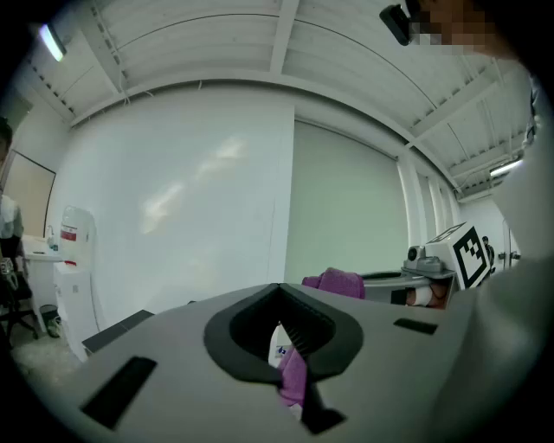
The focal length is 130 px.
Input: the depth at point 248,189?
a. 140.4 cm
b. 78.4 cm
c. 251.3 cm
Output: b
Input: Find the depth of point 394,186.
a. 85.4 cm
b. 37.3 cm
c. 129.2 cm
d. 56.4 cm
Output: c
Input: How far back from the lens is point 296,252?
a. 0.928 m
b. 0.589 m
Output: a
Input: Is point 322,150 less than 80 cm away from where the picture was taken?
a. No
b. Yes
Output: a
